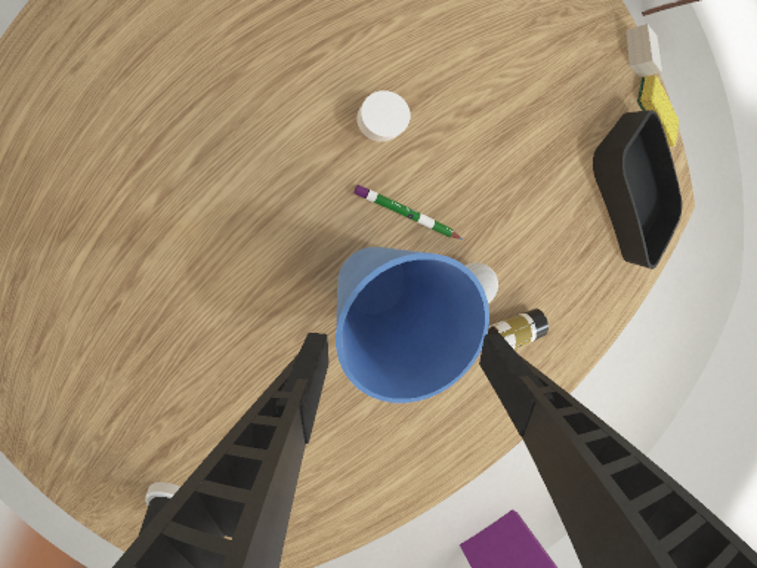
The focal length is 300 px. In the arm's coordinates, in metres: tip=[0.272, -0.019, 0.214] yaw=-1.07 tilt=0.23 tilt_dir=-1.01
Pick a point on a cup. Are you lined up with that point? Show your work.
Cup: pixel (407, 323)
Going straight down, the gripper lands at: (351, 270)
Gap right in the picture ≈ 0.040 m
Gap up in the picture ≈ -0.037 m
Picture right, in the arm's axes = (cos(yaw), sin(yaw)) = (cos(-1.07), sin(-1.07)) = (0.480, -0.877)
Picture up, in the arm's axes = (-sin(yaw), cos(yaw)) = (0.877, 0.480)
Move = gap right · picture right + gap up · picture up = 0.040 · (0.480, -0.877) + (-0.037) · (0.877, 0.480) = (-0.013, -0.053) m
New position = tip + move = (0.272, -0.019) + (-0.013, -0.053) = (0.259, -0.072) m
Distance to move = √((-0.013)² + (-0.053)²) = 0.055 m
Lined up (within 0.02 m)? 0.055 ≥ 0.02, so no
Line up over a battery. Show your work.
Battery: pixel (522, 327)
Going straight down, the gripper lands at: (351, 270)
Gap right in the picture ≈ 0.169 m
Gap up in the picture ≈ -0.057 m
Picture right, in the arm's axes = (cos(yaw), sin(yaw)) = (cos(-1.07), sin(-1.07)) = (0.480, -0.877)
Picture up, in the arm's axes = (-sin(yaw), cos(yaw)) = (0.877, 0.480)
Move = gap right · picture right + gap up · picture up = 0.169 · (0.480, -0.877) + (-0.057) · (0.877, 0.480) = (0.031, -0.176) m
New position = tip + move = (0.272, -0.019) + (0.031, -0.176) = (0.303, -0.195) m
Distance to move = √(0.031² + (-0.176)²) = 0.179 m
Lined up before the move (within 0.02 m)? 0.179 ≥ 0.02, so no
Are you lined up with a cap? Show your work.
Cap: pixel (383, 116)
Going straight down, the gripper lands at: (351, 270)
Gap right in the picture ≈ 0.020 m
Gap up in the picture ≈ 0.124 m
Picture right, in the arm's axes = (cos(yaw), sin(yaw)) = (cos(-1.07), sin(-1.07)) = (0.480, -0.877)
Picture up, in the arm's axes = (-sin(yaw), cos(yaw)) = (0.877, 0.480)
Move = gap right · picture right + gap up · picture up = 0.020 · (0.480, -0.877) + 0.124 · (0.877, 0.480) = (0.118, 0.042) m
New position = tip + move = (0.272, -0.019) + (0.118, 0.042) = (0.390, 0.023) m
Distance to move = √(0.118² + 0.042²) = 0.125 m
Lined up (within 0.02 m)? 0.125 ≥ 0.02, so no
